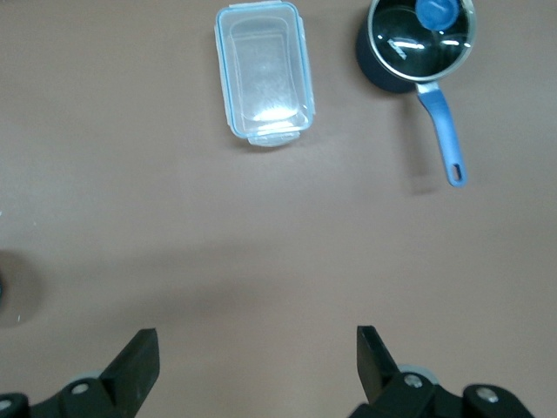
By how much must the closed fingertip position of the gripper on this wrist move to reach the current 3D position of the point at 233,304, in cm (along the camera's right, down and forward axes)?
(-7.4, 11.1, 44.6)

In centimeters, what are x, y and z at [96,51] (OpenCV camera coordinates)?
(-31.5, -27.1, 57.0)

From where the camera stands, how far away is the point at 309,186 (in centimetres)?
60.6

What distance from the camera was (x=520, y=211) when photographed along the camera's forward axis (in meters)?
0.63

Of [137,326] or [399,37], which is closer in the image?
[399,37]

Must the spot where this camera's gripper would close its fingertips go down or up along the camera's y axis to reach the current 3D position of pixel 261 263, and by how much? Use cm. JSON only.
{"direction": "down", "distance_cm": 3.6}

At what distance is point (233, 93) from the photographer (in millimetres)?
559

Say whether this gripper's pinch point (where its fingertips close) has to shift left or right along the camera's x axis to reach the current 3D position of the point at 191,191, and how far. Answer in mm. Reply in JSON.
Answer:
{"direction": "left", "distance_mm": 147}

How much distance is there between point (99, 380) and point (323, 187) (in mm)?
524

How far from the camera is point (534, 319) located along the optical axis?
646 millimetres

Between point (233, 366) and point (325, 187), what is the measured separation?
1.203 feet

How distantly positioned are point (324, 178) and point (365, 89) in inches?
6.96

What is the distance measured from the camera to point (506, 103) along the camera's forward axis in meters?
0.62

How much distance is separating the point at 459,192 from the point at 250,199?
388 mm

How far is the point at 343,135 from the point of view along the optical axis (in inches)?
23.77

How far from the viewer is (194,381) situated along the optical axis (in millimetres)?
613

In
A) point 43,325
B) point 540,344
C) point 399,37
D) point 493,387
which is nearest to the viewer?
point 493,387

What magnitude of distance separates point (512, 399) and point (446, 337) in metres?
0.63

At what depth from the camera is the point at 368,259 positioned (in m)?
0.62

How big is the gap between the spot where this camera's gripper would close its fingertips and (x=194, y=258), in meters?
0.46

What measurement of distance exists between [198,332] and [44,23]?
1.940ft

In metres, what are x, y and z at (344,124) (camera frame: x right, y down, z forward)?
(0.114, -0.153, 0.603)

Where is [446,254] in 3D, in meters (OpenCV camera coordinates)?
(0.312, 0.083, 0.628)

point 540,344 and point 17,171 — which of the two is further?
point 540,344

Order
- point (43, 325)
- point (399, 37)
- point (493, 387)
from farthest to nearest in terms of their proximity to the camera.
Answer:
point (43, 325) → point (399, 37) → point (493, 387)

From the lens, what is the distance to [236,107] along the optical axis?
562 mm
